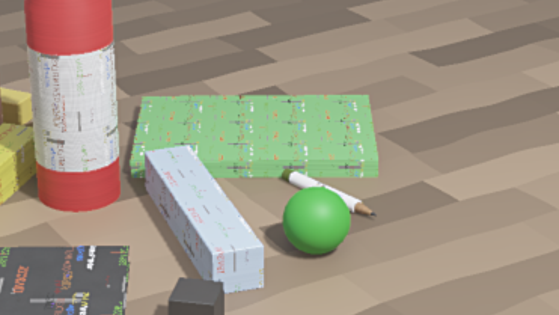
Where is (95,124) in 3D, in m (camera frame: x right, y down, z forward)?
(-0.161, -0.029, 1.280)

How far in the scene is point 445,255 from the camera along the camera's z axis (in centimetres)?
124.0

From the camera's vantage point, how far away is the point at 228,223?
3.953 feet

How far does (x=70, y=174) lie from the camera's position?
1.292 metres

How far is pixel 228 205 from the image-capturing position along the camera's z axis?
4.051 ft

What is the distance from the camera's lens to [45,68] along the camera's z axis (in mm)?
1255

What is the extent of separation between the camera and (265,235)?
4.165 ft

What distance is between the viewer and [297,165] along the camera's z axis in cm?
137.0

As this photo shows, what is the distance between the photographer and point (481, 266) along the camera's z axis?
1224mm
